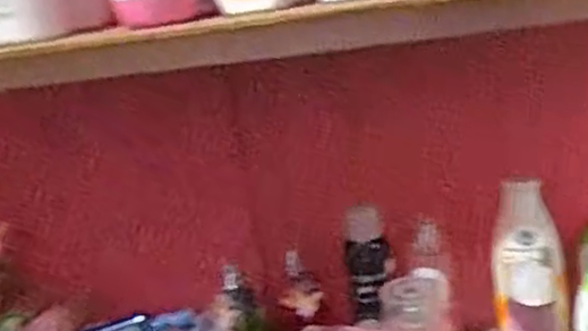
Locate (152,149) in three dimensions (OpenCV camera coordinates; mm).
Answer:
(-161, -21, 914)

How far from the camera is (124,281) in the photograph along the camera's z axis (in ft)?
3.023

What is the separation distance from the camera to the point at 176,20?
24.05 inches

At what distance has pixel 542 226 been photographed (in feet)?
2.173

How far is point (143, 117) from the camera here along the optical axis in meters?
0.891

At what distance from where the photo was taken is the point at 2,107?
86.4 cm

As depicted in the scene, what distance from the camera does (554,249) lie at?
26.22 inches

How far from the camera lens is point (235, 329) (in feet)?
2.570

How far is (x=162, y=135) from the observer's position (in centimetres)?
91.2

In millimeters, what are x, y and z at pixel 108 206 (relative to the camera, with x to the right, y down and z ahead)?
(-209, 45, 914)

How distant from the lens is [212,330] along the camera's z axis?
78.3 cm
